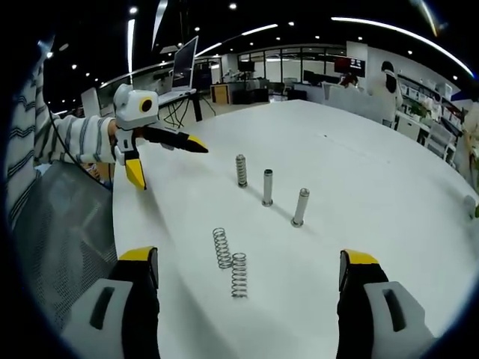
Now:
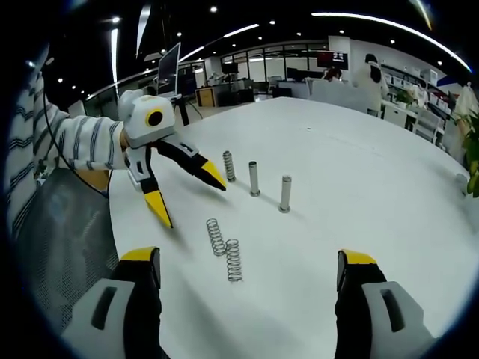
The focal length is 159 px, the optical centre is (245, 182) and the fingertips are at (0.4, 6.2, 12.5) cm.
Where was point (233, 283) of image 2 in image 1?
[236, 299]
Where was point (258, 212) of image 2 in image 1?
[269, 223]
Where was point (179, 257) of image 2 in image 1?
[181, 262]
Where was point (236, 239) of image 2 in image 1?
[244, 253]
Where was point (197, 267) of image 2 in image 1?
[199, 274]
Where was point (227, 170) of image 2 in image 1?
[239, 174]
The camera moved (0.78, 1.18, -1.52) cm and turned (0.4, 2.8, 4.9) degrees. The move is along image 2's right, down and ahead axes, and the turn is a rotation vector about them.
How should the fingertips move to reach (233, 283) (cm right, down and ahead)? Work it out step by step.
In image 1: (236, 299)
Lens distortion: too large to triangulate
Estimated depth ~ 14.9 cm
Right of the camera ~ -1.3 cm
Down from the camera ~ 11.0 cm
Offset = (right, down, depth) - fingertips = (-1.3, 11.0, 14.9) - (0.4, 6.2, 12.5) = (-1.7, 4.8, 2.4) cm
Between the fingers? no
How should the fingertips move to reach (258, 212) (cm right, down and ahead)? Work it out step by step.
In image 1: (269, 223)
Lens distortion: too large to triangulate
Estimated depth ~ 22.8 cm
Right of the camera = (x - centre x) * depth / focal length = (258 - 245) * 22.8 / 159 = 1.9 cm
Down from the camera = (y - centre y) * depth / focal length = (212 - 182) * 22.8 / 159 = 4.3 cm
Offset = (right, down, depth) - fingertips = (1.9, 4.3, 22.8) - (0.4, 6.2, 12.5) = (1.5, -1.9, 10.3) cm
Between the fingers? no
